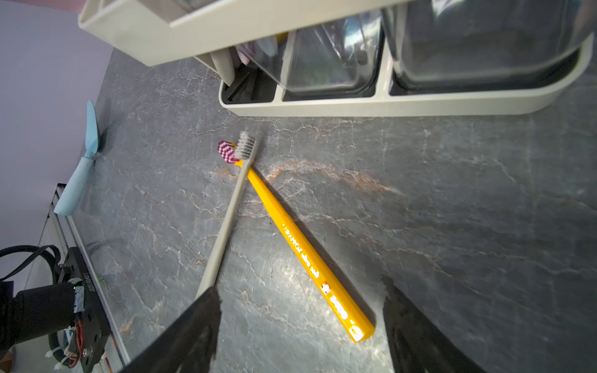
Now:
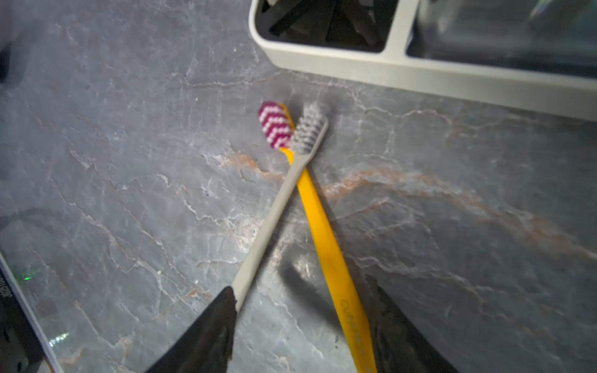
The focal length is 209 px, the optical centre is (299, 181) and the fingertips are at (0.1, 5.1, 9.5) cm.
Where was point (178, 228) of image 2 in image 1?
[190, 220]
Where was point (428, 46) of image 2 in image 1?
[292, 95]
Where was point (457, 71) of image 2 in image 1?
[303, 104]
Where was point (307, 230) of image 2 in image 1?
[255, 206]
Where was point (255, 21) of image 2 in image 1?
[221, 96]
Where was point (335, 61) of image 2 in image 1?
[257, 109]
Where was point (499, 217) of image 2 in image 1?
[343, 176]
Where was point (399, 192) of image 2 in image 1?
[297, 173]
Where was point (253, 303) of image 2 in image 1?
[228, 259]
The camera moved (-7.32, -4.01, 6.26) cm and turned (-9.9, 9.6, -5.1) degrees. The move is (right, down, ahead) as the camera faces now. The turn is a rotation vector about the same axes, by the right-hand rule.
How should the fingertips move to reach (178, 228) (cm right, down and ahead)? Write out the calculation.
Same point in image 1: (190, 220)
Lens distortion: small
Corrected for the turn = (190, 220) rotated by (9.9, -9.6, 5.1) degrees = (141, 173)
Shift in y = 173 - 228 = -55 px
Pixels from centre = 173 - 181 = -8 px
Depth = (focal length * move down - pixels from centre * move ahead) / shift = (209 * (-4.01) - (-8) * 6.26) / (-55) = (-838.09 - (-50.08)) / (-55) = -788.01 / (-55) = 14.3 cm
Right of the camera ~ -8.3 cm
Down from the camera ~ 3.0 cm
Offset = (right, down, depth) - fingertips = (-8.3, 3.0, 14.3) - (0.1, 5.1, 9.5) = (-8.4, -2.1, 4.8) cm
Would the fingertips close on that exact spot? no
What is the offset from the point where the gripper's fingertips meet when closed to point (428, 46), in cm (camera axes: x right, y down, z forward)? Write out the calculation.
Same point in image 1: (292, 95)
Lens distortion: small
Corrected for the turn = (292, 95) rotated by (9.9, -9.6, 5.1) degrees = (264, 45)
Shift in x = 264 - 428 = -164 px
Pixels from centre = 264 - 299 = -35 px
Depth = (focal length * move right - pixels from centre * move ahead) / shift = (209 * (-7.32) - (-35) * 6.26) / (-164) = (-1529.88 - (-219.1)) / (-164) = -1310.78 / (-164) = 8.0 cm
Right of the camera ~ 4.9 cm
Down from the camera ~ -4.8 cm
Offset = (right, down, depth) - fingertips = (4.9, -4.8, 8.0) - (0.1, 5.1, 9.5) = (4.8, -9.9, -1.5) cm
Would the fingertips close on that exact spot? no
